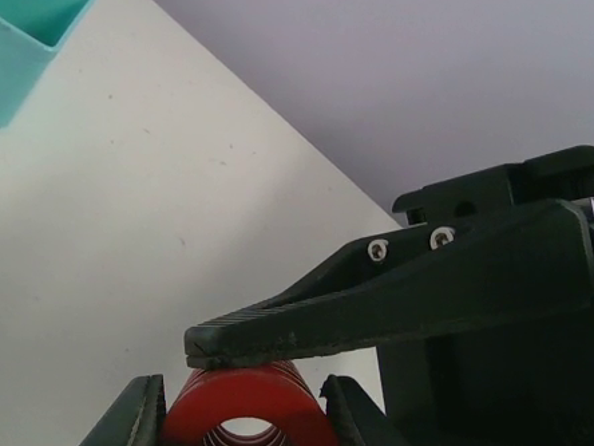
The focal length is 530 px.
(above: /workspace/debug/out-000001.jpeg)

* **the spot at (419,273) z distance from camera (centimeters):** 10
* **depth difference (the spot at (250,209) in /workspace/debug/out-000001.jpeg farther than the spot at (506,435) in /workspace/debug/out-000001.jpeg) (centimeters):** 33
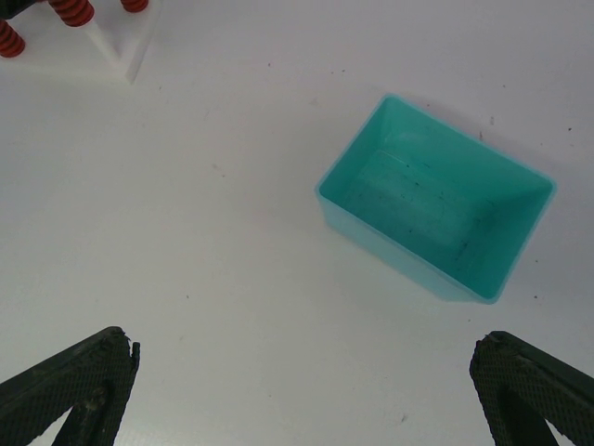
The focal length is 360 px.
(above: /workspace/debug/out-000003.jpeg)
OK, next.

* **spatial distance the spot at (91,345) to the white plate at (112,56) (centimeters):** 40
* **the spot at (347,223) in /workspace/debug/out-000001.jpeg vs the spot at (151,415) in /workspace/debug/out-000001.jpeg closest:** spot at (151,415) in /workspace/debug/out-000001.jpeg
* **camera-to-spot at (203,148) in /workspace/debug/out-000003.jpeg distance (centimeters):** 36
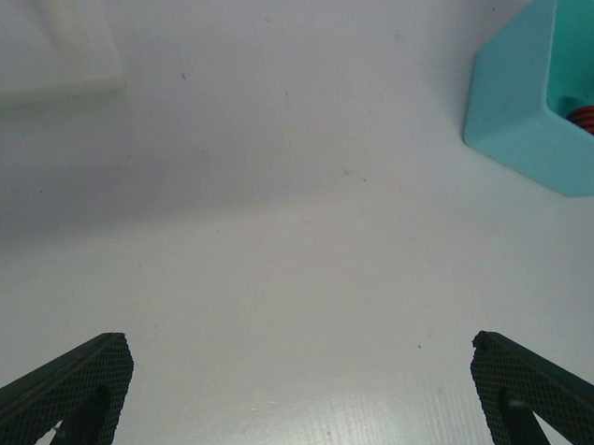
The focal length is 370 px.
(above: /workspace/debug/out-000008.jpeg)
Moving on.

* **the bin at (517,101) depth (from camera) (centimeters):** 24
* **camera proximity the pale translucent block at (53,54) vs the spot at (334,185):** pale translucent block at (53,54)
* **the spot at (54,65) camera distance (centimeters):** 18
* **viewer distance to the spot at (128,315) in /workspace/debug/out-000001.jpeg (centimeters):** 28
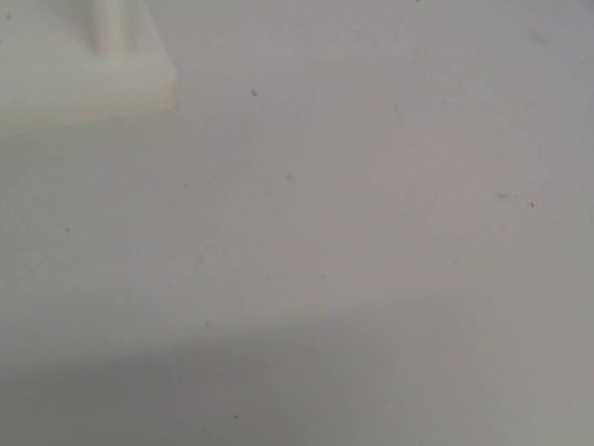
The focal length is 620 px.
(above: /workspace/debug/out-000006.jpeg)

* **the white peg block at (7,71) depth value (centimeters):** 24
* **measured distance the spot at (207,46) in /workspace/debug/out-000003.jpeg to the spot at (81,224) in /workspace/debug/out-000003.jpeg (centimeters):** 23
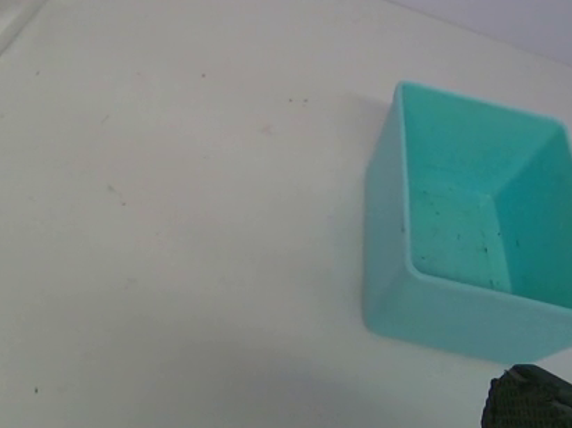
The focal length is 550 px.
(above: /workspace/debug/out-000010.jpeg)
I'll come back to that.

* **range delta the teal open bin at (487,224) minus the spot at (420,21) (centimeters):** -16
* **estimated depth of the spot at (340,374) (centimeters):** 29
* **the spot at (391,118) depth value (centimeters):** 33
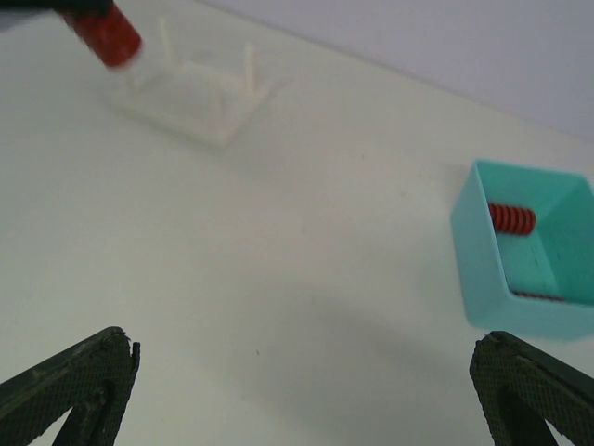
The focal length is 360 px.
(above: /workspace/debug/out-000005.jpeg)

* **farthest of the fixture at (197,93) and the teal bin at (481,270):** fixture
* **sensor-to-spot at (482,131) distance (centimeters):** 48
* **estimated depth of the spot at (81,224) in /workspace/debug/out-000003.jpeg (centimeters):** 34
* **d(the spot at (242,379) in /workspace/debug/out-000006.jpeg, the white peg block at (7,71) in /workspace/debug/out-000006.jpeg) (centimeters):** 14
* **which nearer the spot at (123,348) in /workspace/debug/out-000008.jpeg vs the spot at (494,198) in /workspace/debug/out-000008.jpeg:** spot at (123,348) in /workspace/debug/out-000008.jpeg
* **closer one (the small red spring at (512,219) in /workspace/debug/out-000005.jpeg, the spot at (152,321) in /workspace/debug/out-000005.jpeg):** spot at (152,321) in /workspace/debug/out-000005.jpeg
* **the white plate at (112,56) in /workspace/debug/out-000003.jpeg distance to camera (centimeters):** 39
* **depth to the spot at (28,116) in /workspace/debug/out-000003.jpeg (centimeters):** 38
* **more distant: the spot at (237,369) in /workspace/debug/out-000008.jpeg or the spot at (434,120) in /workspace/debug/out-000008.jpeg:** spot at (434,120) in /workspace/debug/out-000008.jpeg
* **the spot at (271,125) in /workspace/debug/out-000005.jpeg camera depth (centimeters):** 46
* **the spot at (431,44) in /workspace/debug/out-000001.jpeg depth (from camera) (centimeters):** 63
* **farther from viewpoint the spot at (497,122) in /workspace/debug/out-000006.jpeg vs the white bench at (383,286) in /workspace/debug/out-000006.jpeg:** spot at (497,122) in /workspace/debug/out-000006.jpeg
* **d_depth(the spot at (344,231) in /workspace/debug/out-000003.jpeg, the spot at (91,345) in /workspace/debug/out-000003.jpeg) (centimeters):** 24
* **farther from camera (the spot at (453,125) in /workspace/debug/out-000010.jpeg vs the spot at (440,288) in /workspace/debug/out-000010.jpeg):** spot at (453,125) in /workspace/debug/out-000010.jpeg
